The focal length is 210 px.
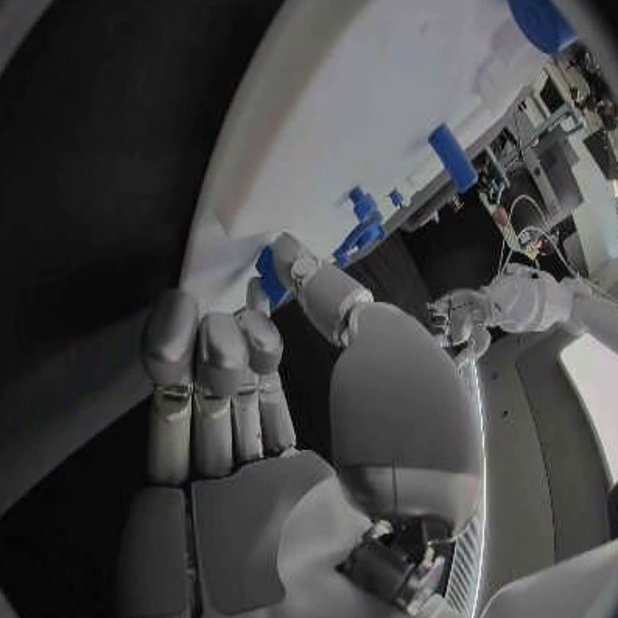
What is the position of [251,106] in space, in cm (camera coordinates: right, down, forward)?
(-1.4, -4.4, 4.5)

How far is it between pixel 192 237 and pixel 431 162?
244 millimetres

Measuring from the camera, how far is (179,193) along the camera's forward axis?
6.2 centimetres

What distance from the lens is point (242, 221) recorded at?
0.067 metres

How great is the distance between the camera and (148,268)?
76 mm

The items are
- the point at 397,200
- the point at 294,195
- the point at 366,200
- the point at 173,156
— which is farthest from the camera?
the point at 397,200

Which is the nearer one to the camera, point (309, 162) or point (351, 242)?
point (309, 162)

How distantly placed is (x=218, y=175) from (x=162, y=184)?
0.019m

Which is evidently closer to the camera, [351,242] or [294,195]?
[294,195]

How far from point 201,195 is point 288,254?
0.055 meters

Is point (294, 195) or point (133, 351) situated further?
point (133, 351)

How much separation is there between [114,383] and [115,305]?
88 mm

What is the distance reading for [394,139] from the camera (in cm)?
8.8

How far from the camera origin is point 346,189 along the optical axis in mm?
106

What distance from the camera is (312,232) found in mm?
162

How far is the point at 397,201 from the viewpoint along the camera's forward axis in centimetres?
22.3

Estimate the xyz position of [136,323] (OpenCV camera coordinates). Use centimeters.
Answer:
(-9.8, 0.4, 9.4)

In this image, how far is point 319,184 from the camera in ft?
0.272

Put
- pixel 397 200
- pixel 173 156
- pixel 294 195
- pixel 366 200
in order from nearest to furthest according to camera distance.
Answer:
pixel 173 156
pixel 294 195
pixel 366 200
pixel 397 200

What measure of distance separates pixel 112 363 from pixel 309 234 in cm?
16.1

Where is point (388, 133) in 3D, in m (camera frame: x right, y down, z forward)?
(0.035, -0.063, 0.078)

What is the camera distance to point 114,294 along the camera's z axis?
67mm

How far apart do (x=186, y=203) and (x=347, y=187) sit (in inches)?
3.11
